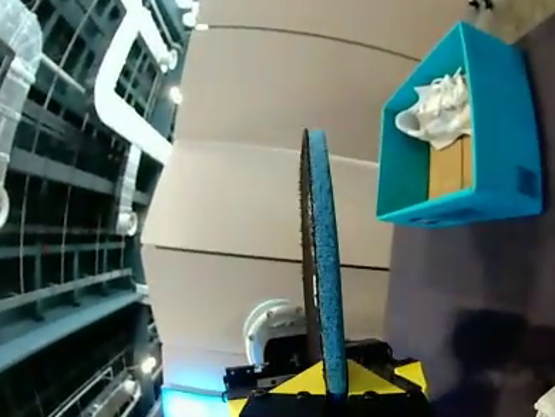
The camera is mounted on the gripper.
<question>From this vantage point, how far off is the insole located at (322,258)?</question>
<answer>9.0 centimetres</answer>
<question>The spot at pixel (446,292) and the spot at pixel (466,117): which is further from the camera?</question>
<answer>the spot at pixel (446,292)</answer>
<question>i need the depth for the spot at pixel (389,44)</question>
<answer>167.1 centimetres</answer>
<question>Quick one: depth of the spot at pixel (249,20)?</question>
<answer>166.7 centimetres</answer>
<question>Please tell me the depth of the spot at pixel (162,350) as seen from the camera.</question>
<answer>187.1 centimetres</answer>
